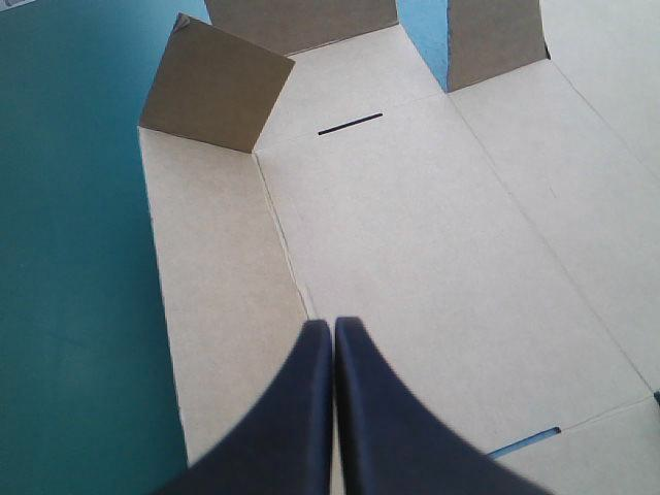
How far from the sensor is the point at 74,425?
32.7 centimetres

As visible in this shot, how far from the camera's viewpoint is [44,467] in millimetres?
314

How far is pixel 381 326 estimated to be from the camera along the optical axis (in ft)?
1.132

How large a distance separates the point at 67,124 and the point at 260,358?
0.329m

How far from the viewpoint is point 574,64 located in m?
0.466

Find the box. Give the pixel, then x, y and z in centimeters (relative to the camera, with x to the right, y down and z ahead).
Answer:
(413, 237), at (6.5, 1.2, 38.1)

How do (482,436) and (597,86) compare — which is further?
(597,86)

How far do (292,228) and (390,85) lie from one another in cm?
17.7

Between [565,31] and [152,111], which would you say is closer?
[152,111]

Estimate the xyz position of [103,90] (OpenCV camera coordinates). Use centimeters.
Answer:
(-22.0, -13.1, 50.8)

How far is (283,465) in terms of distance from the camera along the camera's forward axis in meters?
0.064

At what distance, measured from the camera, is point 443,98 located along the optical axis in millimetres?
458

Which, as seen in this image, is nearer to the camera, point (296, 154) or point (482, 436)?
point (482, 436)

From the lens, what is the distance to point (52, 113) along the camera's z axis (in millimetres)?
495

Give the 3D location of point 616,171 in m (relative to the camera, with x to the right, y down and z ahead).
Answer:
(0.224, -0.039, 0.398)

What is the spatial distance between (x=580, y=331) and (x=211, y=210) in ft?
0.843

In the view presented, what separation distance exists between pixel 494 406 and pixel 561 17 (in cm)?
39.0

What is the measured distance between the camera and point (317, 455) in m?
0.067
